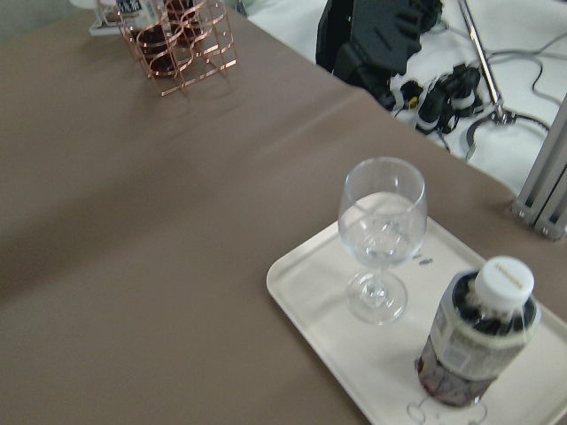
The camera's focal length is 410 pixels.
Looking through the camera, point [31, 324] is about 52.1 centimetres away.
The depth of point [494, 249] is 50.5 centimetres.
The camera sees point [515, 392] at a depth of 40.1 centimetres.
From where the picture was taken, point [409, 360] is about 43.3 centimetres away.
